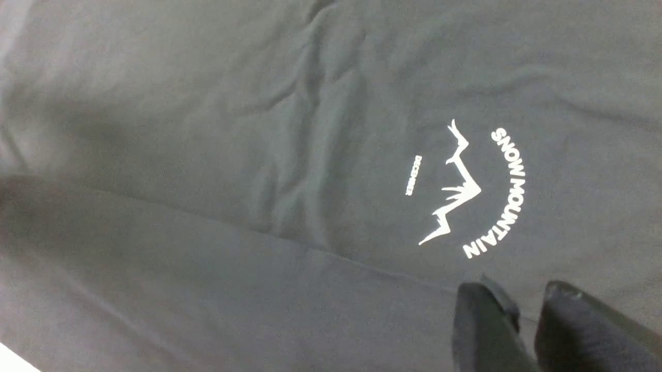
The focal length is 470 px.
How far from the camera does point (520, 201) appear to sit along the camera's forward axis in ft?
1.03

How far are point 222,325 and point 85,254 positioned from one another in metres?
0.12

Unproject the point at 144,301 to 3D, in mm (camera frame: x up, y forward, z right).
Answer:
(-78, 342, -142)

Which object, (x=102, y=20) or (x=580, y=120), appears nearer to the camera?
(x=580, y=120)

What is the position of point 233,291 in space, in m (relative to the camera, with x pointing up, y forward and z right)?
(-0.069, 0.332, -0.076)

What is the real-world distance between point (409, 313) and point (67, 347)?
249 millimetres

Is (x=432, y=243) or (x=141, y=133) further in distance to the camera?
(x=141, y=133)

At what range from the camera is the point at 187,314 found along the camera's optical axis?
33.4cm

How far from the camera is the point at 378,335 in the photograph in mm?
310

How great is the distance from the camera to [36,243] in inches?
14.37

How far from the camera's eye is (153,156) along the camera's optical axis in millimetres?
365

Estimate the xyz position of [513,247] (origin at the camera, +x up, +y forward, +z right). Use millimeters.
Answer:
(-35, 307, 113)

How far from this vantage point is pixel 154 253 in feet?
1.14

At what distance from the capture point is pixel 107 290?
34.8 cm

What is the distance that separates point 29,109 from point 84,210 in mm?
106

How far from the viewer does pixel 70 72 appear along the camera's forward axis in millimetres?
393

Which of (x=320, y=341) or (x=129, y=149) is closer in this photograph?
(x=320, y=341)

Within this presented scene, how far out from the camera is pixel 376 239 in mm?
323

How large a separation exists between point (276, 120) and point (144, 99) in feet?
0.37

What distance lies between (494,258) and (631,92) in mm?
145

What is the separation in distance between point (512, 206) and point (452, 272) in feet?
0.20
